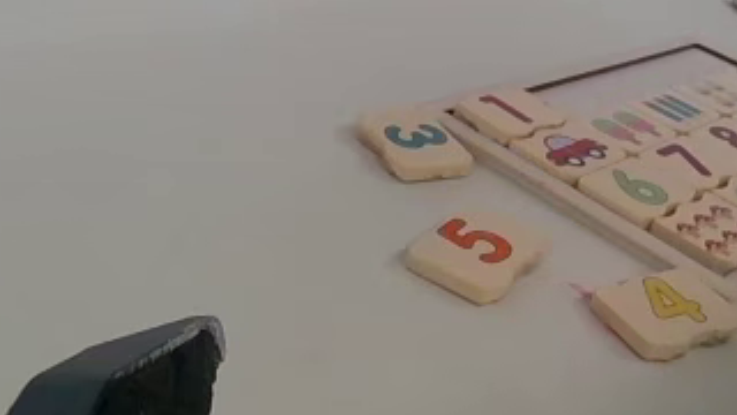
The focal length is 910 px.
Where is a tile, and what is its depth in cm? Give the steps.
Pixel: (470, 254)
Opposite edges: (431, 228), (519, 274)
Size in the image = √((519 − 431)² + (274 − 228)²) = 99 px
Actual size ≈ 2.7 cm
Distance from the camera = focal length × actual size ÷ size in the image = 910 × 2.7 ÷ 99 = 24.8 cm
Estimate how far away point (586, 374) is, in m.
0.213
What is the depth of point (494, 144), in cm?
29.8
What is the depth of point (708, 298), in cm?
24.5
